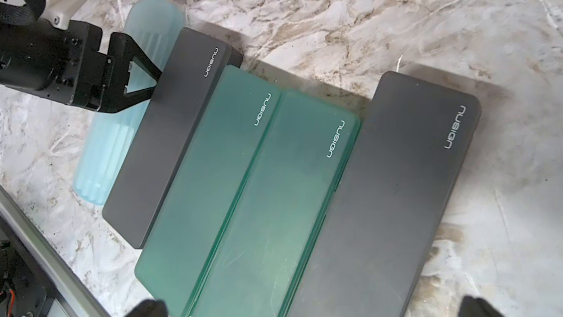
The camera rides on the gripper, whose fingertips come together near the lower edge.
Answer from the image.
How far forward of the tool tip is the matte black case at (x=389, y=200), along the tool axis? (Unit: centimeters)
Something like 11.2 centimeters.

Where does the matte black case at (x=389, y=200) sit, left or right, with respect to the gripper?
Confirmed: right.

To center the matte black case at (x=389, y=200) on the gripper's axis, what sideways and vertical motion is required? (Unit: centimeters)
It's 4.7 centimeters to the right and 5.0 centimeters down in the gripper's frame.

